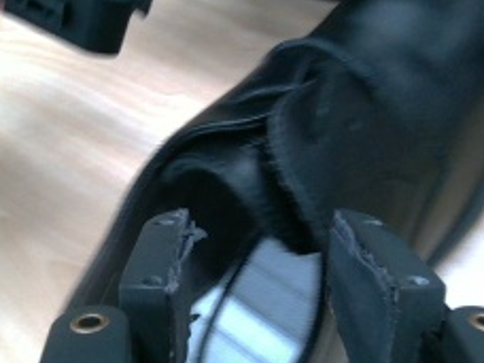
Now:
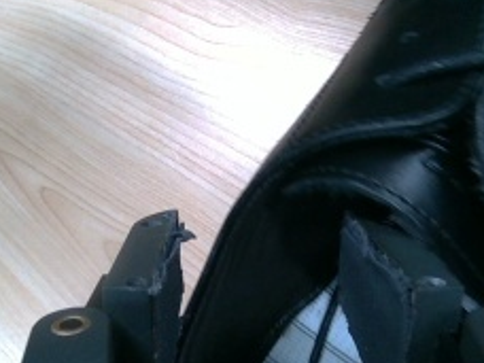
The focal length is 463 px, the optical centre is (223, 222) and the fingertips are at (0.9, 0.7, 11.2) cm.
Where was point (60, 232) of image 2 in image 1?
[13, 255]
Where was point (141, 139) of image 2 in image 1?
[91, 179]
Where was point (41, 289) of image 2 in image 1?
out of view
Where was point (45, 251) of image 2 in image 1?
out of view
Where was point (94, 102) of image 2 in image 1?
[55, 149]
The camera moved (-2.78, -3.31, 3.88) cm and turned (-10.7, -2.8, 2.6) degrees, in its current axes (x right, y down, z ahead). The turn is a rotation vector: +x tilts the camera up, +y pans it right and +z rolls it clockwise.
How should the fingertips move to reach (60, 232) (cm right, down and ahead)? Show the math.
Match in image 1: (13, 255)
Lens distortion: small
With the camera's turn undone = (13, 255) rotated by (10.7, 2.8, -2.6) degrees = (39, 177)
Disparity in y = 177 − 232 = -55 px
Pixels from centre = 177 − 222 = -45 px
Depth = (focal length × move down − pixels from centre × move ahead) ÷ disparity = (463 × (-3.31) − (-45) × 3.88) ÷ (-55) = (-1532.53 − (-174.6)) ÷ (-55) = -1357.93 ÷ (-55) = 24.7 cm
Right of the camera = (x − centre x) × depth ÷ focal length = (60 − 223) × 24.7 ÷ 463 = -8.7 cm
Down from the camera = (y − centre y) × depth ÷ focal length = (232 − 222) × 24.7 ÷ 463 = 0.5 cm
From the fingertips = (right, down, depth) − fingertips = (-8.7, 0.5, 24.7) − (0.9, 0.7, 11.2) = (-9.6, -0.2, 13.5) cm
Between the fingers? no
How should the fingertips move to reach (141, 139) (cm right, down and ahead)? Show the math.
Match in image 1: (91, 179)
Lens distortion: small
With the camera's turn undone = (91, 179) rotated by (10.7, 2.8, -2.6) degrees = (107, 96)
Disparity in y = 96 − 139 = -43 px
Pixels from centre = 96 − 222 = -126 px
Depth = (focal length × move down − pixels from centre × move ahead) ÷ disparity = (463 × (-3.31) − (-126) × 3.88) ÷ (-43) = (-1532.53 − (-488.88)) ÷ (-43) = -1043.65 ÷ (-43) = 24.3 cm
Right of the camera = (x − centre x) × depth ÷ focal length = (141 − 223) × 24.3 ÷ 463 = -4.3 cm
Down from the camera = (y − centre y) × depth ÷ focal length = (139 − 222) × 24.3 ÷ 463 = -4.4 cm
From the fingertips = (right, down, depth) − fingertips = (-4.3, -4.4, 24.3) − (0.9, 0.7, 11.2) = (-5.2, -5.1, 13.1) cm
Between the fingers? no
